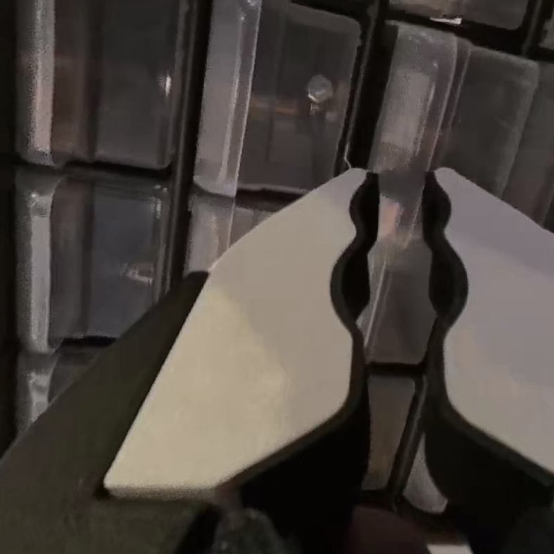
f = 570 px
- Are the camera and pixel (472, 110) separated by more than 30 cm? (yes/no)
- No
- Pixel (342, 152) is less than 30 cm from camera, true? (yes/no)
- Yes
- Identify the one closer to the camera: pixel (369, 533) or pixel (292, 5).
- Pixel (369, 533)
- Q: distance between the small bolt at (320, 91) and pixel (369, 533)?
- 11.4 cm
